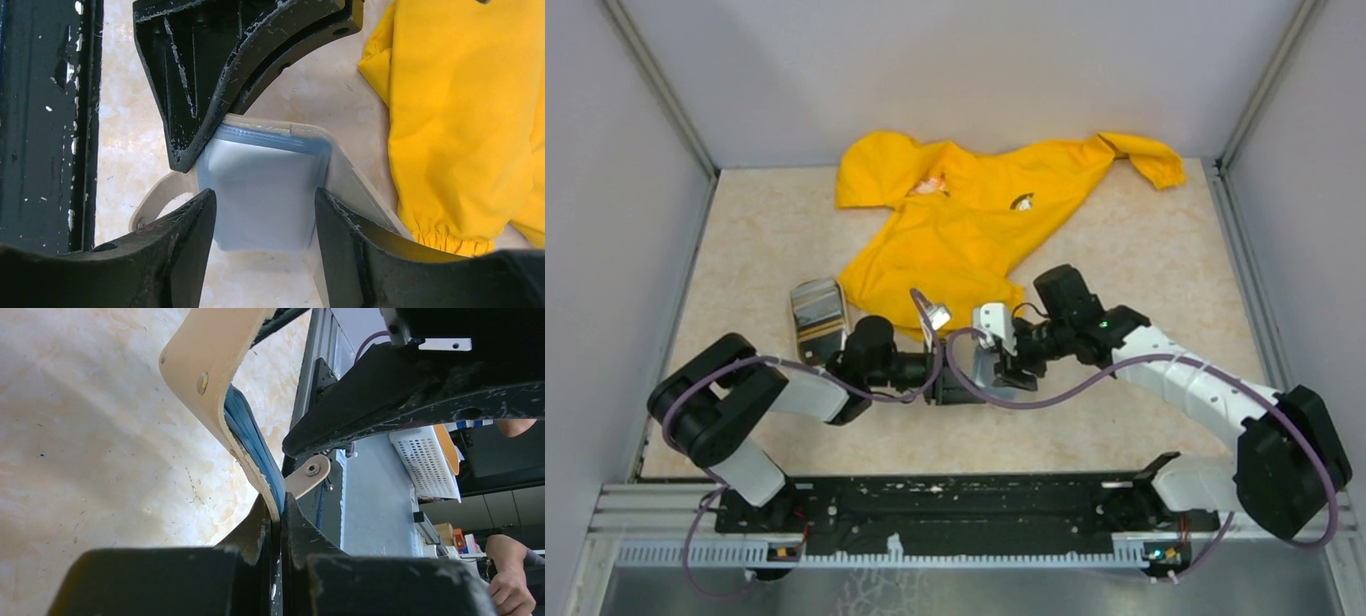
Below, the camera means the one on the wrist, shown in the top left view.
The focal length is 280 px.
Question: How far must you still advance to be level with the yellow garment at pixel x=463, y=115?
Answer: About 92 millimeters, forward only.

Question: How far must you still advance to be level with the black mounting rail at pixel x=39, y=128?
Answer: About 92 millimeters, forward only.

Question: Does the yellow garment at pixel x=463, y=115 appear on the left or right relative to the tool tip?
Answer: It's right for the yellow garment at pixel x=463, y=115.

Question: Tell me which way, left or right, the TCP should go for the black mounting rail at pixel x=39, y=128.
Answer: Hmm, left.

